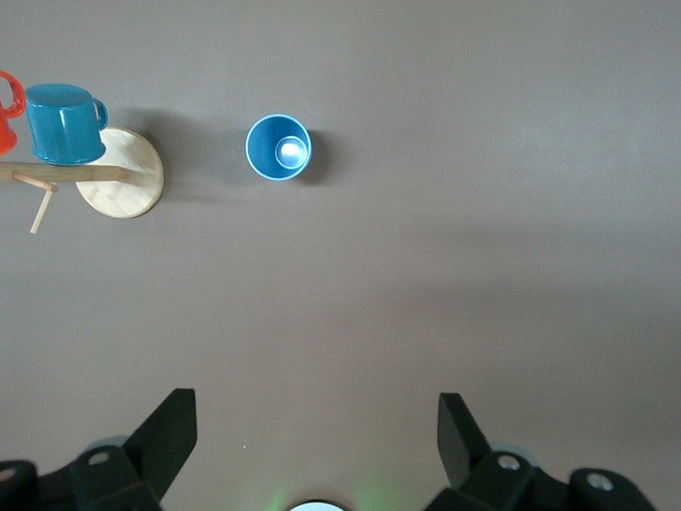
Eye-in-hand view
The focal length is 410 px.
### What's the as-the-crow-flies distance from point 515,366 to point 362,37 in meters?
0.544 meters

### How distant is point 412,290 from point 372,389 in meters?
0.177 meters

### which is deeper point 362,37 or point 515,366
point 515,366

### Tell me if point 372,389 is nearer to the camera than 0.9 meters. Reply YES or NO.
YES

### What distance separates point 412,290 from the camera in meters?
0.633 meters

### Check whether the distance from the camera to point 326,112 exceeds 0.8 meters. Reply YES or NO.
NO

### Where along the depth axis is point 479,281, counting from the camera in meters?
0.628 meters

